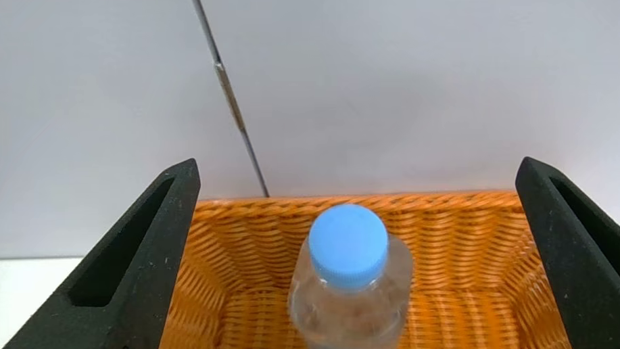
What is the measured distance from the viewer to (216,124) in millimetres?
277

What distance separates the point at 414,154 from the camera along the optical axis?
0.294 m

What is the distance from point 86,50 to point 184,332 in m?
0.198

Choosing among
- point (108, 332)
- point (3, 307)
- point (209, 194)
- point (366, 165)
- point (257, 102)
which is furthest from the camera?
point (3, 307)

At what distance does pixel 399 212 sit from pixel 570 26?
15.0cm

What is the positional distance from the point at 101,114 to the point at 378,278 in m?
0.197

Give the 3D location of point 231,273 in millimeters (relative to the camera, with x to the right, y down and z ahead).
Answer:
(-65, 83, 366)

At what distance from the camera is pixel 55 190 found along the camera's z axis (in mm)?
339

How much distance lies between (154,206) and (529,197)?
0.325ft

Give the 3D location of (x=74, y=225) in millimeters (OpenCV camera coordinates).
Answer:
(-202, 44, 378)

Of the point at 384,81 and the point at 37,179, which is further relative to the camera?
the point at 37,179

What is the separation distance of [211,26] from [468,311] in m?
0.281

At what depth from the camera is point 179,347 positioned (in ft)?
1.004

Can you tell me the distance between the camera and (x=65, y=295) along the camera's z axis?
3.15 inches

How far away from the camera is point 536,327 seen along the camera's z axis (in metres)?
0.306

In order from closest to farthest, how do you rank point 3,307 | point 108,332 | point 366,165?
1. point 108,332
2. point 366,165
3. point 3,307

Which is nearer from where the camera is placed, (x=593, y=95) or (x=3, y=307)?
(x=593, y=95)

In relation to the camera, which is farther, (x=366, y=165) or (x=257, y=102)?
(x=366, y=165)

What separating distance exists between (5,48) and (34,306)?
0.888 ft

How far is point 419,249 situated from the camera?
1.081ft

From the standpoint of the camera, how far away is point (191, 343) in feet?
1.048

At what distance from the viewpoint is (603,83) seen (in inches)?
9.59

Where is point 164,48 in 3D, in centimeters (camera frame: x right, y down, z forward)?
(-7.5, -6.5, 23.2)
